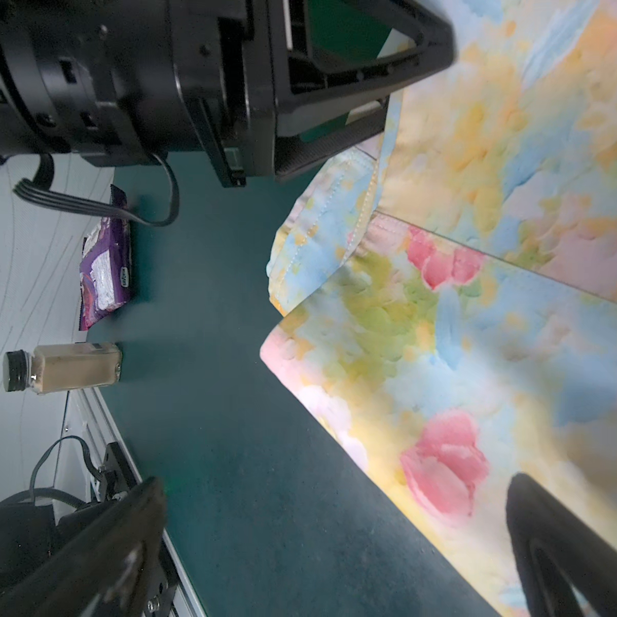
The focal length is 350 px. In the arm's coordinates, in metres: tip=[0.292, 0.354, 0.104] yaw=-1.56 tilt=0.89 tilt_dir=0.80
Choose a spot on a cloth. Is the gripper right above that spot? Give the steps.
Cloth: pixel (521, 347)
Spot straight below the gripper: (435, 447)
Gap right in the picture ≈ 0.032 m
Gap up in the picture ≈ 0.041 m
Picture right, in the arm's axes = (cos(yaw), sin(yaw)) = (cos(-1.56), sin(-1.56)) = (0.011, -1.000)
Picture up, in the arm's axes = (-sin(yaw), cos(yaw)) = (1.000, 0.011)
Move = gap right * picture right + gap up * picture up = 0.032 * (0.011, -1.000) + 0.041 * (1.000, 0.011) = (0.041, -0.032) m
Target = tip + move = (0.292, 0.354) + (0.041, -0.032) = (0.333, 0.322) m
Length of the move = sqrt(0.041^2 + (-0.032)^2) = 0.052 m
Lined up (within 0.02 m)? 0.052 >= 0.02, so no
